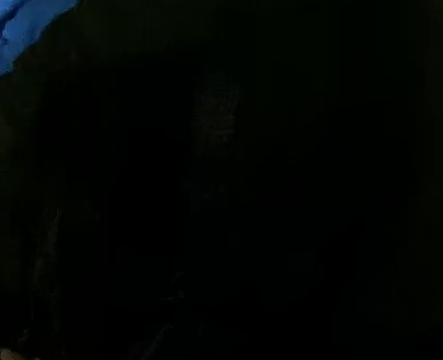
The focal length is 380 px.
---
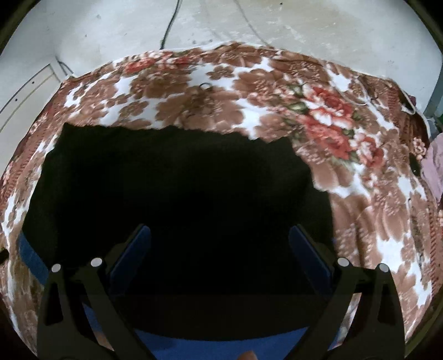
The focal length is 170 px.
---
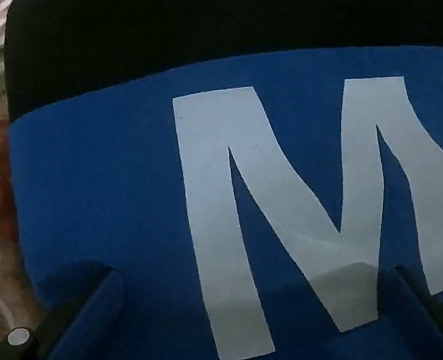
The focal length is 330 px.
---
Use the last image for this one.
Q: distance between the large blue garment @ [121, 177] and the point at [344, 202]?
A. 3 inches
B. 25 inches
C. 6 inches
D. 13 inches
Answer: A
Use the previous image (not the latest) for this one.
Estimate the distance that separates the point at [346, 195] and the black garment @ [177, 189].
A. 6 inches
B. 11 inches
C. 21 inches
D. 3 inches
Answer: B
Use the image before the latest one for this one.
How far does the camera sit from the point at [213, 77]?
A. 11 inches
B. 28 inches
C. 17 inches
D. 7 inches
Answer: C
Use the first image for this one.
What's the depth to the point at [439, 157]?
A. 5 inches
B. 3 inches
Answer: A
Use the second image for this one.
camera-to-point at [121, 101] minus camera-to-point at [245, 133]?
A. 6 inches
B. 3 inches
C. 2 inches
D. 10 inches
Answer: B
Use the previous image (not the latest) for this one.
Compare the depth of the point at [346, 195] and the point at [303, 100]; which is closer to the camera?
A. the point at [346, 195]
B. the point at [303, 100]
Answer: A
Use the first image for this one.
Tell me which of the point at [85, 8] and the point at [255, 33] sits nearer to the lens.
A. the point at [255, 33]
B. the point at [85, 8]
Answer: A
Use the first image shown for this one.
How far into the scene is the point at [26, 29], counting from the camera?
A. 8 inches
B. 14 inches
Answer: B
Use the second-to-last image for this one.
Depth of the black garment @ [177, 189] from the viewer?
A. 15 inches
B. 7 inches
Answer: B
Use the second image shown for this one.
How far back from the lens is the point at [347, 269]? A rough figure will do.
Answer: 2 inches.
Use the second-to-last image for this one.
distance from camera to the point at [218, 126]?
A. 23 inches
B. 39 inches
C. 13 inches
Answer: C
